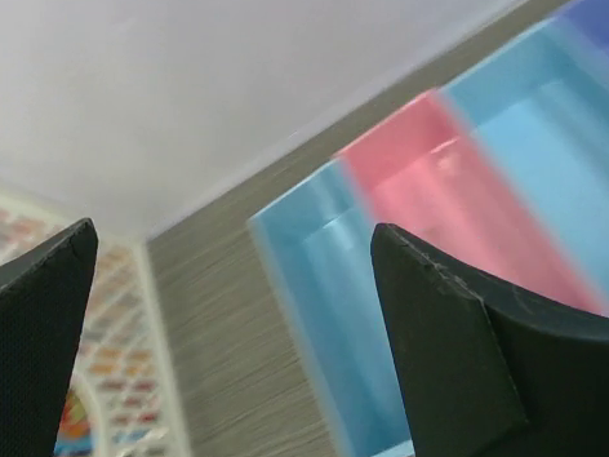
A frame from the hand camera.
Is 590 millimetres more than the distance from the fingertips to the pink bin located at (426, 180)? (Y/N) Y
